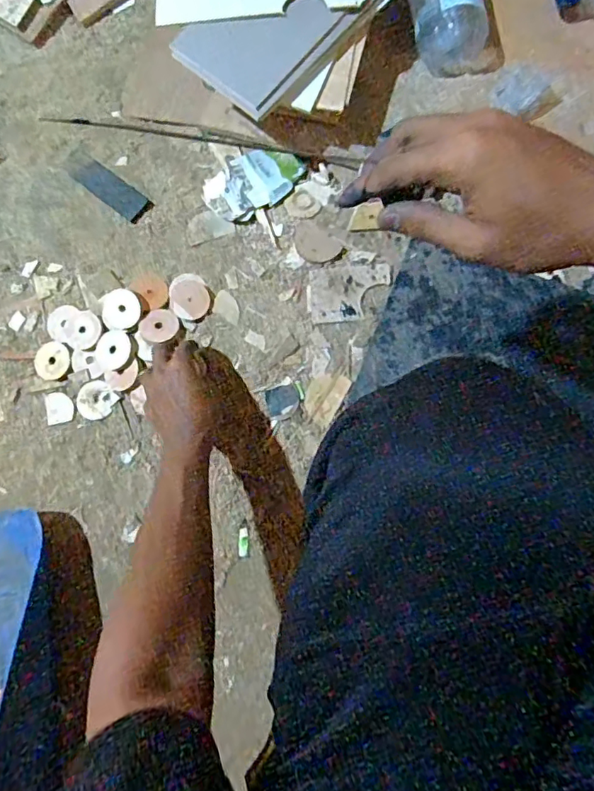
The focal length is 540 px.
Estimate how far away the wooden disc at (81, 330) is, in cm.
71.9
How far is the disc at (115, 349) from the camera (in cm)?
70.2
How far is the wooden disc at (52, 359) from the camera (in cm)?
72.4
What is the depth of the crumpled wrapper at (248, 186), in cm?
73.7
